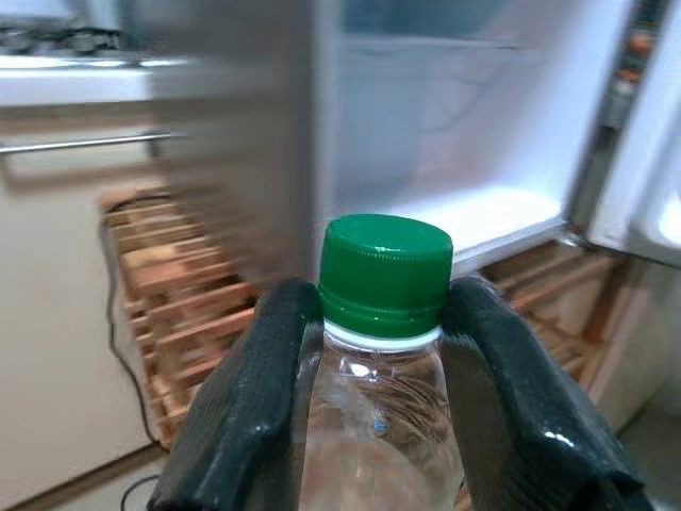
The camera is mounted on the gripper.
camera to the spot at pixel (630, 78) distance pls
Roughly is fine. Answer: ~0.42 meters
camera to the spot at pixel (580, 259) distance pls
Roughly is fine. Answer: ~0.49 meters
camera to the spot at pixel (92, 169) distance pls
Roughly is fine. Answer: ~0.57 meters
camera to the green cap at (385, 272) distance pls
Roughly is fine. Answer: ~0.08 meters
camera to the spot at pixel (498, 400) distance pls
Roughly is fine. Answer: ~0.06 meters
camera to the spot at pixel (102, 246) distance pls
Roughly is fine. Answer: ~0.62 meters
